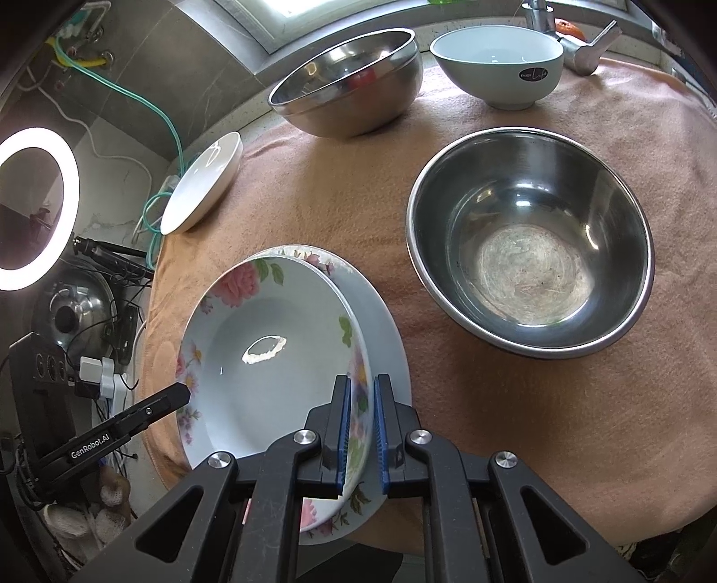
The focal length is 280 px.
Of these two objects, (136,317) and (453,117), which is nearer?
(453,117)

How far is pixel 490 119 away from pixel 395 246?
13.6 centimetres

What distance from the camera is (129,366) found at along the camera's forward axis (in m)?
0.420

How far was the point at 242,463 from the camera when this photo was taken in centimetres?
7.0

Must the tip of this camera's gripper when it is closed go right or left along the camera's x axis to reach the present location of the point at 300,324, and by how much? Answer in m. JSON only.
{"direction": "left", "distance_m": 0.039}

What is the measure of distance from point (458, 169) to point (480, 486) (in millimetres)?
132

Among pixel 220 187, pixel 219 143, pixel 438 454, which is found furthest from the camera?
pixel 219 143

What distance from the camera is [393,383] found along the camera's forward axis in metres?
0.122

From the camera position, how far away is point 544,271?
121mm

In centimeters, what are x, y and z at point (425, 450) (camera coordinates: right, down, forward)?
(1.9, 4.0, 7.1)

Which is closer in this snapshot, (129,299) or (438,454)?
(438,454)

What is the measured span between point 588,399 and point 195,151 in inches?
30.28

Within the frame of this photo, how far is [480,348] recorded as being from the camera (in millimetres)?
134

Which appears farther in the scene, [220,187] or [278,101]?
[220,187]

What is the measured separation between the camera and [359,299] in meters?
0.139

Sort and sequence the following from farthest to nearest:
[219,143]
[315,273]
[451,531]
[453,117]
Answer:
[219,143], [453,117], [315,273], [451,531]

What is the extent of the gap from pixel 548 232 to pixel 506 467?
12.1cm

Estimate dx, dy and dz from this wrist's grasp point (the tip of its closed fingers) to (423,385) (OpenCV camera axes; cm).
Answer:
(3.3, 0.3, 1.4)

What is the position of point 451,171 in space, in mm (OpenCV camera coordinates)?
(44, -68, 117)

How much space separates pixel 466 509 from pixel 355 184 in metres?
0.211

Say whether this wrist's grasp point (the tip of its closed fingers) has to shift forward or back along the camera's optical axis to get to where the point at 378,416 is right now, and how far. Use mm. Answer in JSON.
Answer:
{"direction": "back", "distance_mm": 37}

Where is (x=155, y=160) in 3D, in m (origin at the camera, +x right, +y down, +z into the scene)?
(-0.520, -0.385, 0.480)

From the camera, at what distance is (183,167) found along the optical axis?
406 mm

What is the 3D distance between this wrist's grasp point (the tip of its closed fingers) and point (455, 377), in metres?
0.049

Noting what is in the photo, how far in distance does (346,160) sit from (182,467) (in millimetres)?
360

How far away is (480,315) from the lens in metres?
0.120

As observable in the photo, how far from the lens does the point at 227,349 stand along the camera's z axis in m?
0.199
